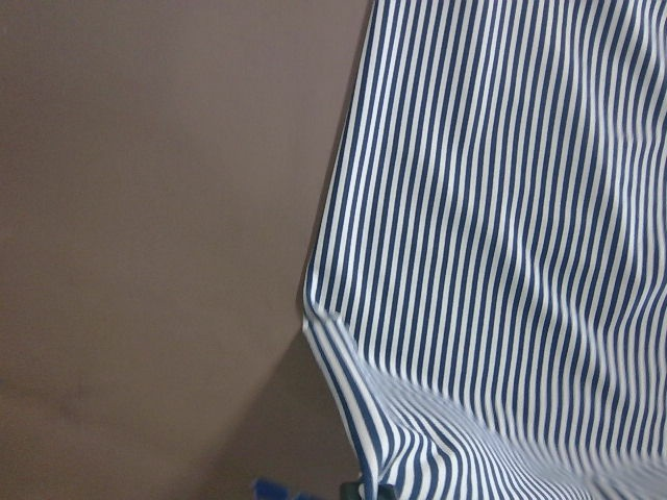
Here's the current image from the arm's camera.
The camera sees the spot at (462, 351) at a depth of 0.274 m.
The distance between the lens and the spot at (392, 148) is 0.269 m.
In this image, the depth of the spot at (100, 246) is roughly 0.258 m.
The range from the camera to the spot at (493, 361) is 0.277 m.
